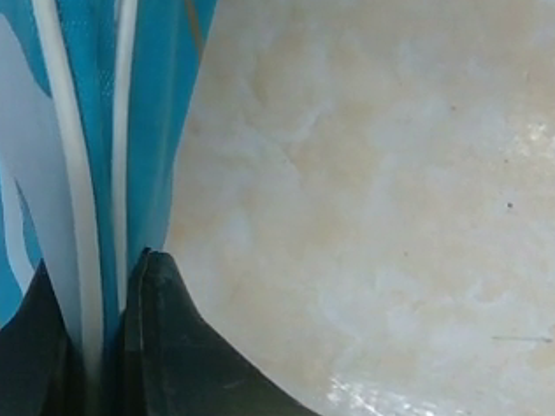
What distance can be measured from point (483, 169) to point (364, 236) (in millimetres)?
49

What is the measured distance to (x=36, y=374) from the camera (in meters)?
0.083

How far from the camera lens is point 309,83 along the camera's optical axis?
30.5 centimetres

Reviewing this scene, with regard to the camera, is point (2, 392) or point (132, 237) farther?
point (132, 237)

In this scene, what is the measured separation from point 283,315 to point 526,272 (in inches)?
3.57

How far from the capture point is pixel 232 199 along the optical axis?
12.52 inches

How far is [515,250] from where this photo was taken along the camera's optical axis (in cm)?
29.9

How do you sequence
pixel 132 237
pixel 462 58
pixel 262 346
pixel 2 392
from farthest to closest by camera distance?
pixel 262 346 → pixel 462 58 → pixel 132 237 → pixel 2 392

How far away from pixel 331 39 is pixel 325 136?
37 mm

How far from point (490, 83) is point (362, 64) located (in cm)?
4.5

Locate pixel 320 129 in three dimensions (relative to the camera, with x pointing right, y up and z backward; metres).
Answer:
(0.015, 0.031, -0.306)

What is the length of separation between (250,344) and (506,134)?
0.129 m

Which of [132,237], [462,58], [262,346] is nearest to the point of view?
[132,237]

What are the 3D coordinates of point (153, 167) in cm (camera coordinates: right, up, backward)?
(-1.8, 0.6, -10.7)

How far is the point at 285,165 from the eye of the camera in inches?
12.25

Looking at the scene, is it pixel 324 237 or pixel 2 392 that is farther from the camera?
pixel 324 237

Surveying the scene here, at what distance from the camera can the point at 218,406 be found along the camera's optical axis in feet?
0.248

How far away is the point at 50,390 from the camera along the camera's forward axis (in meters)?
0.080

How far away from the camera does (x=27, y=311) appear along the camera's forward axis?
0.100 meters

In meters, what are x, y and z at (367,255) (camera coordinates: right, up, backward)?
(0.033, -0.018, -0.310)

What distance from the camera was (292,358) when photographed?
0.322 metres

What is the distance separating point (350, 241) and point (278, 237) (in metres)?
0.028

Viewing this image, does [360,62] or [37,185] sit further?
[360,62]
